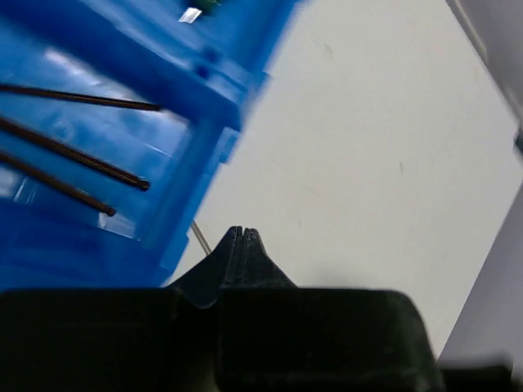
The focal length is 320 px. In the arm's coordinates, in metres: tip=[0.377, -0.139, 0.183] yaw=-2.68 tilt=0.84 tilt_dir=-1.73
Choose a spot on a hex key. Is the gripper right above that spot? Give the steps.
Hex key: at (15, 130)
Where the gripper would land: (149, 180)
Error right in the picture ≈ -0.092 m
Error up in the picture ≈ 0.046 m
Picture right, in the arm's axes = (cos(yaw), sin(yaw)) = (cos(-2.68), sin(-2.68)) = (-0.895, -0.445)
Picture up, in the arm's axes = (-sin(yaw), cos(yaw)) = (0.445, -0.895)
Move = error right * picture right + error up * picture up = -0.092 * (-0.895, -0.445) + 0.046 * (0.445, -0.895) = (0.103, 0.000) m
Target = tip + move = (0.377, -0.139) + (0.103, 0.000) = (0.480, -0.139) m
Length of the move = sqrt(0.103^2 + 0.000^2) = 0.103 m
Lined up (within 0.02 m)? 0.103 >= 0.02, so no
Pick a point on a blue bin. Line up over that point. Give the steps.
Blue bin: at (127, 49)
Where the gripper would land: (149, 180)
Error right in the picture ≈ -0.024 m
Error up in the picture ≈ 0.095 m
Picture right, in the arm's axes = (cos(yaw), sin(yaw)) = (cos(-2.68), sin(-2.68)) = (-0.895, -0.445)
Picture up, in the arm's axes = (-sin(yaw), cos(yaw)) = (0.445, -0.895)
Move = error right * picture right + error up * picture up = -0.024 * (-0.895, -0.445) + 0.095 * (0.445, -0.895) = (0.064, -0.074) m
Target = tip + move = (0.377, -0.139) + (0.064, -0.074) = (0.441, -0.213) m
Length of the move = sqrt(0.064^2 + (-0.074)^2) = 0.098 m
Already lined up (within 0.02 m)? 0.098 >= 0.02, so no
